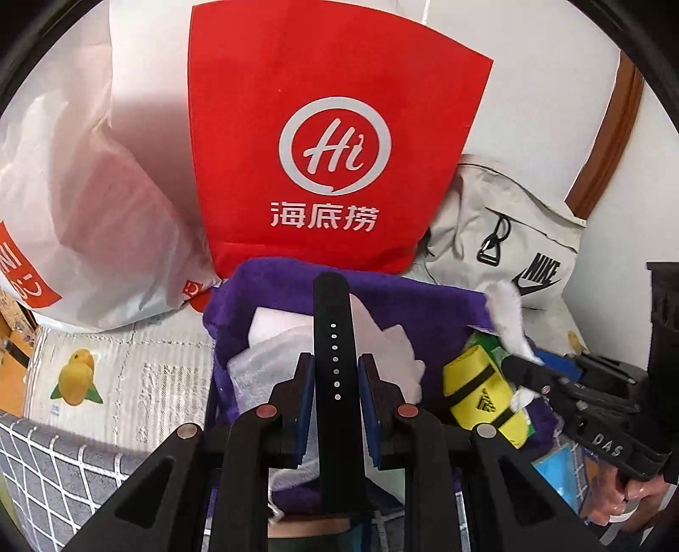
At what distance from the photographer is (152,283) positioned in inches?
7.68

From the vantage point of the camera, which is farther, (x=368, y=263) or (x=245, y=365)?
(x=368, y=263)

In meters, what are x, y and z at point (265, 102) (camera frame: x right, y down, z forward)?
(-0.048, -0.132, 0.138)

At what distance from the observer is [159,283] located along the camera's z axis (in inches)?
8.00

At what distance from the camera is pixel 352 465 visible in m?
0.10

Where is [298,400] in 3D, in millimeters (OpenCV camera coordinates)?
(-13, 37, 87)

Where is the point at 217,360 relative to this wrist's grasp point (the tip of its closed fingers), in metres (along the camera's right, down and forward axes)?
(-0.084, 0.012, 0.040)

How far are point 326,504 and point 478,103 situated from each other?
0.934ft

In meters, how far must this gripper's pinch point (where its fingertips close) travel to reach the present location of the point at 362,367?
0.02

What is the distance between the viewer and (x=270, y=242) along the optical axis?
0.24m

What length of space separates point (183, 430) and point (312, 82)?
200 mm

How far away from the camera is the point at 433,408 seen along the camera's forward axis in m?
0.20

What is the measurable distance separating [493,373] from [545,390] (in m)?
0.09

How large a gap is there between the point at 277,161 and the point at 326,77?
0.07 metres

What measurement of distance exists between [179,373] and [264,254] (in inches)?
5.63

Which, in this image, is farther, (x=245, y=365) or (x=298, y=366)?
(x=245, y=365)

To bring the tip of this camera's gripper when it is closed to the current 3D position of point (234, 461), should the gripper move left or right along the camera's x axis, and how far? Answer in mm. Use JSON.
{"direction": "left", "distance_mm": 27}

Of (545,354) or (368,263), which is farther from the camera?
(368,263)

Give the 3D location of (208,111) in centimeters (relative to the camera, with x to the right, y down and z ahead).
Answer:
(-9.0, -13.0, 13.5)

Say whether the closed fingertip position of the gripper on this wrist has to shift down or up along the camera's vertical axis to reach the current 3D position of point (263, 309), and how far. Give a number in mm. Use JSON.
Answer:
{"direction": "up", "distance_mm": 23}

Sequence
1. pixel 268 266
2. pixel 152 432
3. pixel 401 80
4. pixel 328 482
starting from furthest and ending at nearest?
1. pixel 268 266
2. pixel 152 432
3. pixel 401 80
4. pixel 328 482

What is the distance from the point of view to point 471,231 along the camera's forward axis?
0.28 m

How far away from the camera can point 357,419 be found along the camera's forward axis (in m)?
0.11

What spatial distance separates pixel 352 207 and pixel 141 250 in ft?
0.61

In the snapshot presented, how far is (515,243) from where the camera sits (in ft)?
0.87

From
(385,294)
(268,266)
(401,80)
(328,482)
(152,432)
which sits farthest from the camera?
(385,294)

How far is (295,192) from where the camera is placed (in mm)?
202
